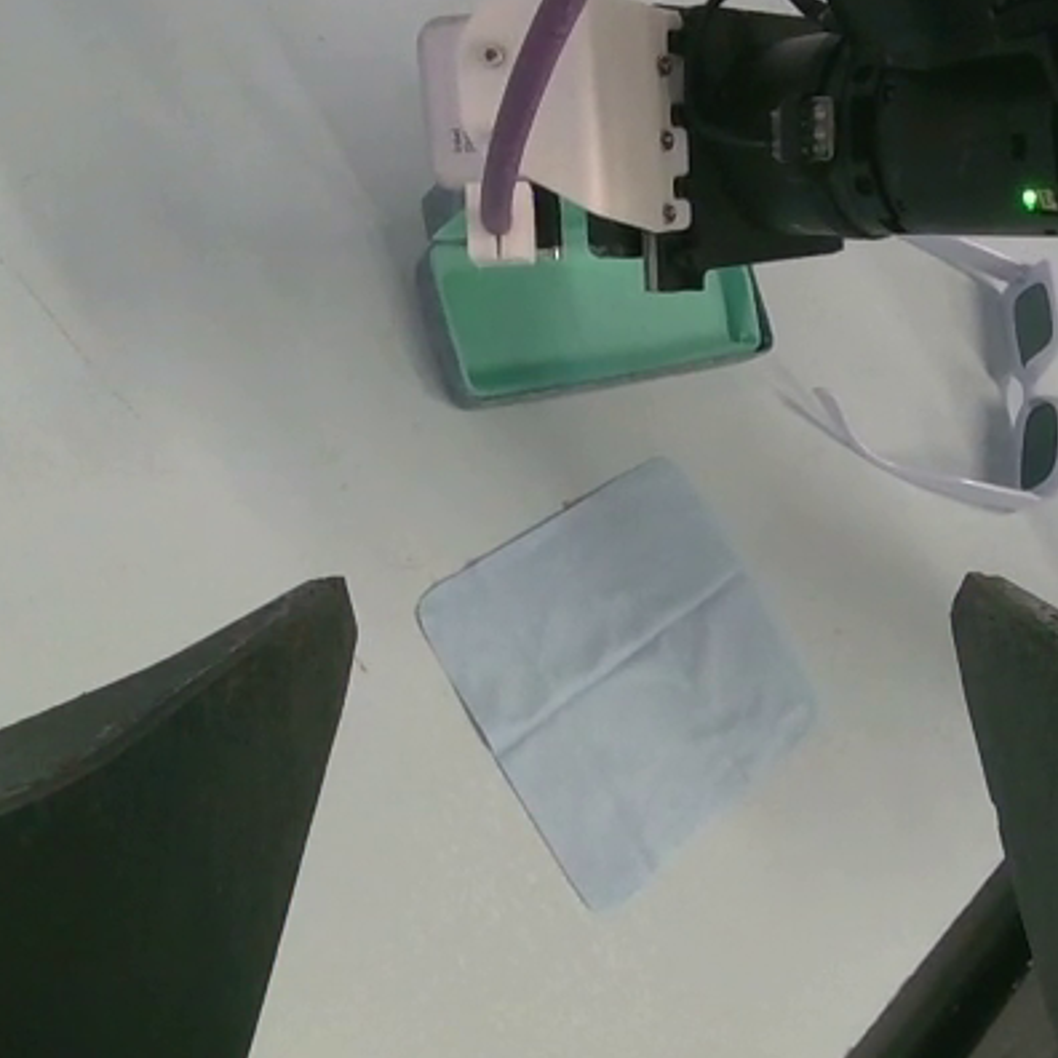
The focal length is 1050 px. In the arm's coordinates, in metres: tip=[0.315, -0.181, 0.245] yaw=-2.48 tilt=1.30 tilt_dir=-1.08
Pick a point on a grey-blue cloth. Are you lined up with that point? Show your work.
Grey-blue cloth: pixel (626, 674)
Where the gripper would land if lowered vertically: (288, 741)
Gap right in the image ≈ 0.128 m
Gap up in the image ≈ 0.032 m
Image right, in the arm's axes = (cos(yaw), sin(yaw)) = (cos(-2.48), sin(-2.48)) = (-0.789, -0.614)
Image up, in the arm's axes = (-sin(yaw), cos(yaw)) = (0.614, -0.789)
Move = gap right * image right + gap up * image up = 0.128 * (-0.789, -0.614) + 0.032 * (0.614, -0.789) = (-0.081, -0.104) m
New position = tip + move = (0.315, -0.181) + (-0.081, -0.104) = (0.234, -0.285) m
Distance to move = sqrt((-0.081)^2 + (-0.104)^2) = 0.132 m
Lined up (within 0.02 m)? 0.132 >= 0.02, so no
